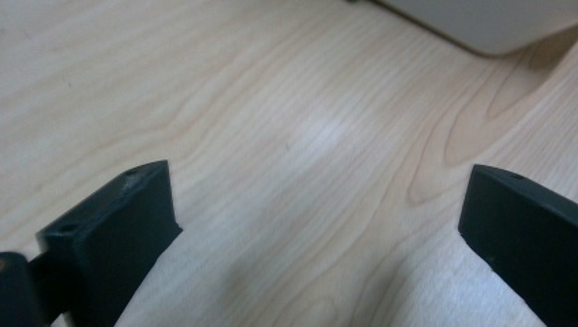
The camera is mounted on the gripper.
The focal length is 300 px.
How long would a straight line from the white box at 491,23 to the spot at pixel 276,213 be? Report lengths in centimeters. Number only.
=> 15.3
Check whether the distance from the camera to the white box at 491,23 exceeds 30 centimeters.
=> Nope
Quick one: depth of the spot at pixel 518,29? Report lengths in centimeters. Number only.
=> 15.1
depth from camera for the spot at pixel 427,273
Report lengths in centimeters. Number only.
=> 11.6
